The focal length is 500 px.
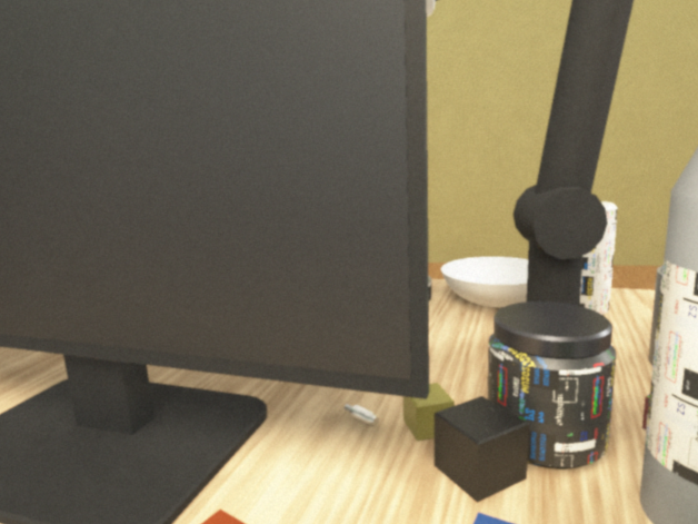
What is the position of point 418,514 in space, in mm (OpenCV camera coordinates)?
(42, 151, 301)

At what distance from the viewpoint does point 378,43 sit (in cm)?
24.6

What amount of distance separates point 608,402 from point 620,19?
12.05 inches

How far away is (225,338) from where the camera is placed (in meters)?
0.318

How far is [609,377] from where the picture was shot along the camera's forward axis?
32.4 cm

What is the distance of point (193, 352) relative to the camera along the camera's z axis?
329 mm

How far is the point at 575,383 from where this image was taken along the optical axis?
0.314 metres

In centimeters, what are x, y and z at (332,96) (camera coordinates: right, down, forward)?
(-0.8, -8.6, 25.9)

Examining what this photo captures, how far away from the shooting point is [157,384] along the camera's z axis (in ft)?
1.513

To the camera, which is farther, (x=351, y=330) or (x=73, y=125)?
(x=73, y=125)

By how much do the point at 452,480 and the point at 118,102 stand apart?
31.5 cm

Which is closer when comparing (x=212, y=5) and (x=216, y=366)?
(x=212, y=5)

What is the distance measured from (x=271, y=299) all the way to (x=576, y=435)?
0.699 ft

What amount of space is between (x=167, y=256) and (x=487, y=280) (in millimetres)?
523

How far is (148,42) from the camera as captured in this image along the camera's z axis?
286 mm

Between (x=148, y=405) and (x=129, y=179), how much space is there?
0.608 ft

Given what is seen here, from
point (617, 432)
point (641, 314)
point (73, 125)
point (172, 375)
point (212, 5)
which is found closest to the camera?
point (212, 5)

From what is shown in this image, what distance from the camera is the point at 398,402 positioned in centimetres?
43.0

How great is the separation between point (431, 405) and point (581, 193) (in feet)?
0.740

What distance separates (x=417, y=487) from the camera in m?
0.324

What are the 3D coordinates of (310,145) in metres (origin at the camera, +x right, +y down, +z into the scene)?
(-0.021, -0.063, 0.269)

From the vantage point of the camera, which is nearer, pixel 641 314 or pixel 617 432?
pixel 617 432

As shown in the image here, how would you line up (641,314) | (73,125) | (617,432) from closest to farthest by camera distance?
(73,125) < (617,432) < (641,314)
